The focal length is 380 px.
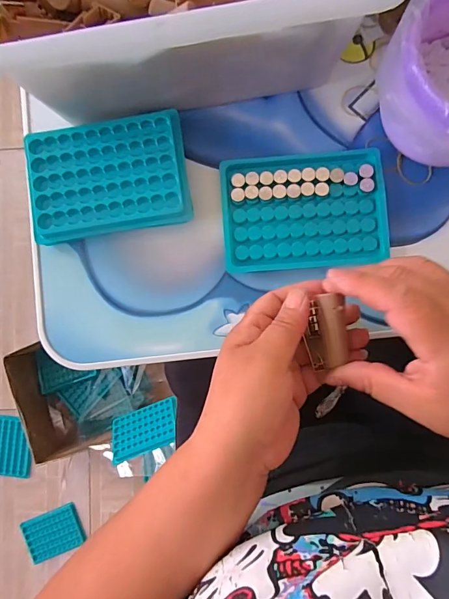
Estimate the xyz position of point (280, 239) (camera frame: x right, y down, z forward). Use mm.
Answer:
(47, -50, 316)

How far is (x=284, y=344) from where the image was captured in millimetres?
232

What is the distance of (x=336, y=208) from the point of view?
315 millimetres

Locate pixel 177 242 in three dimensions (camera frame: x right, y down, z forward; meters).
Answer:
(-0.041, -0.049, 0.327)

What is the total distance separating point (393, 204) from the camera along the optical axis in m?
0.31

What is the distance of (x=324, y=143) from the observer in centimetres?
32.6

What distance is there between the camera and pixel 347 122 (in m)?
0.33

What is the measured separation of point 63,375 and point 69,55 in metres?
0.68

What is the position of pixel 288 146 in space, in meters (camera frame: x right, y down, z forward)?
(0.055, -0.132, 0.326)

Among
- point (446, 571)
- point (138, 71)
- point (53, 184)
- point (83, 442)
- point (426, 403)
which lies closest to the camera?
point (446, 571)

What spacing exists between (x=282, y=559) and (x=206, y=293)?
0.19 metres

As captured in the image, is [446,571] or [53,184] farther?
[53,184]

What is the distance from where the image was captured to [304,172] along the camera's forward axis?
1.025 ft

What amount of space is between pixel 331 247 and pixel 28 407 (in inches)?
27.14

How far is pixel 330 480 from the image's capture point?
296 millimetres

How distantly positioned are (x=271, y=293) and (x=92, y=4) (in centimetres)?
24.1

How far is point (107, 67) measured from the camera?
263 mm

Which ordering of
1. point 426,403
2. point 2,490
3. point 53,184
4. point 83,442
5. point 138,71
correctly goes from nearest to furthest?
point 426,403 → point 138,71 → point 53,184 → point 83,442 → point 2,490

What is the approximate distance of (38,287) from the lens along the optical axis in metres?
0.33

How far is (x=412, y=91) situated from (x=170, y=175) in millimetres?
180

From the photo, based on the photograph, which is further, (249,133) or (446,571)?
(249,133)

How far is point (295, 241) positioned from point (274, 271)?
0.03 metres

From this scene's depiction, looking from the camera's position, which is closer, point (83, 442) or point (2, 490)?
point (83, 442)
